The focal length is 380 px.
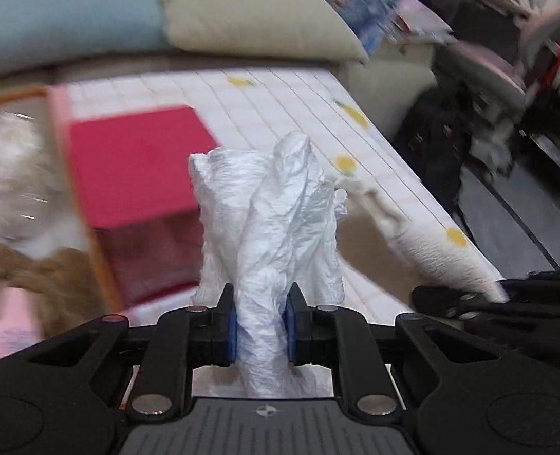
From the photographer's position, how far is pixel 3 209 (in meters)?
0.278

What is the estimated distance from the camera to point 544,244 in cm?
134.3

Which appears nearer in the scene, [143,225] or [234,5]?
[143,225]

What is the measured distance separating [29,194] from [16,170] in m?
0.035

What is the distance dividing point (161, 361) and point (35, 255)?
1.029ft

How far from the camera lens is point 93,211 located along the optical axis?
0.228 metres

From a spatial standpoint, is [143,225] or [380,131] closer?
[143,225]

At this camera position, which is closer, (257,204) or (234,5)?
(257,204)

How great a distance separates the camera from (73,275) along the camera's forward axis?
266 mm

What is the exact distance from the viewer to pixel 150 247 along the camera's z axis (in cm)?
27.5

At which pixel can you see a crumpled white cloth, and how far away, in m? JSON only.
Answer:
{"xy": [269, 218], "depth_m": 0.135}

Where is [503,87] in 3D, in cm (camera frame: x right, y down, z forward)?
(91.5, -54.8, 129.1)

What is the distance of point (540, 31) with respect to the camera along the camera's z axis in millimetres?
1104

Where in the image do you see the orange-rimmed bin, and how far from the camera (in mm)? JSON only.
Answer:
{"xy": [79, 187], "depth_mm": 235}

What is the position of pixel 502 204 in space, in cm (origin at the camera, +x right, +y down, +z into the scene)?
(93.7, -8.1, 142.4)

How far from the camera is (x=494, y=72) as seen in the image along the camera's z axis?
127.6cm

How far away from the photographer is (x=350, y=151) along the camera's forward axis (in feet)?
1.882

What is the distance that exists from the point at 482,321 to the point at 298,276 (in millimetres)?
92

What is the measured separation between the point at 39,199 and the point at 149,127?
0.432 ft
